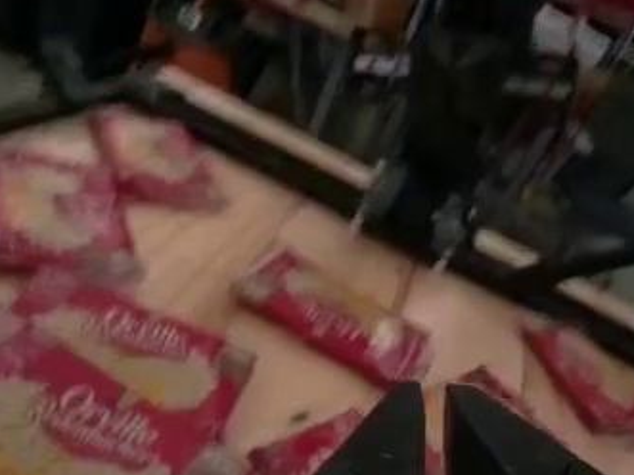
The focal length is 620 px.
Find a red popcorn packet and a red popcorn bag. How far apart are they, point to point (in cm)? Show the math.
Red popcorn packet: pixel (338, 320), depth: about 53.3 cm
Red popcorn bag: pixel (560, 347), depth: about 68.1 cm
Difference across the image: about 23.6 cm
Depth difference = 68.1 - 53.3 = 14.8 cm
Distance = sqrt(difference across the image^2 + depth difference^2) = sqrt(23.6^2 + 14.8^2) = 27.9 cm
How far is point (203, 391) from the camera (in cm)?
39.6
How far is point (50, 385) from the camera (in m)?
0.338
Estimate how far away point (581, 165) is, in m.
3.777
